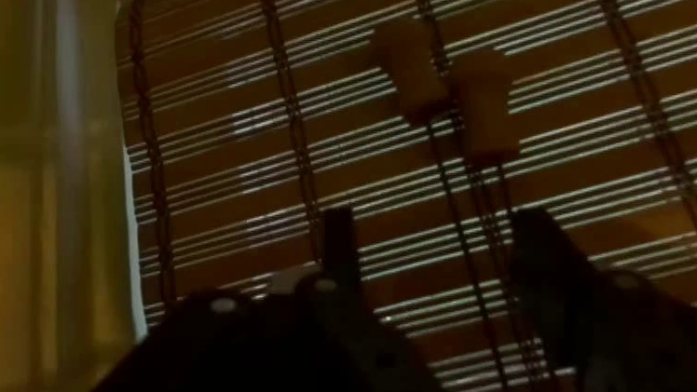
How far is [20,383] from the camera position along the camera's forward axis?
0.191m

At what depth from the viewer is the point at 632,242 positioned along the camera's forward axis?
192mm

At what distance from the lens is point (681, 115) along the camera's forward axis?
200 mm

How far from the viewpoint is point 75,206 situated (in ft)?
0.733

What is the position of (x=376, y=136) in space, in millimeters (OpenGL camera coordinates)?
(9, 20, -223)

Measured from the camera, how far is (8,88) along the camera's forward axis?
0.746ft

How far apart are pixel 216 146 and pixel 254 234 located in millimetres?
36

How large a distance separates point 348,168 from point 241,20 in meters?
0.072

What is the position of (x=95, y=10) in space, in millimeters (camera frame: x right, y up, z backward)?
(-100, 73, -262)

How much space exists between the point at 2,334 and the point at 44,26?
111mm

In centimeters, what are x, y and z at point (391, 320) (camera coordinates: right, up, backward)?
(1.3, -3.7, -20.3)

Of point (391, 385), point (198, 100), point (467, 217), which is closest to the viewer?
point (391, 385)

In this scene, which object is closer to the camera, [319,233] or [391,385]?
[391,385]

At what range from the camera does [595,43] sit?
213mm

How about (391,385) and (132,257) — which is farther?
(132,257)

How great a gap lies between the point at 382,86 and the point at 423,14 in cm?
2.9

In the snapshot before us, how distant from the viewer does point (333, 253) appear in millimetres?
144

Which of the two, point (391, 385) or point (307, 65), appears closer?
point (391, 385)

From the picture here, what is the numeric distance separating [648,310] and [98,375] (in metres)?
0.155

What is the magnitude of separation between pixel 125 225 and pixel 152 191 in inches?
0.59

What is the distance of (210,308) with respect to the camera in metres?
0.117

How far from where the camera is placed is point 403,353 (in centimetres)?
10.1

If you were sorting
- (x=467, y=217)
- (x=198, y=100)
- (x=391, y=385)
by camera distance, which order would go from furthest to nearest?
1. (x=198, y=100)
2. (x=467, y=217)
3. (x=391, y=385)
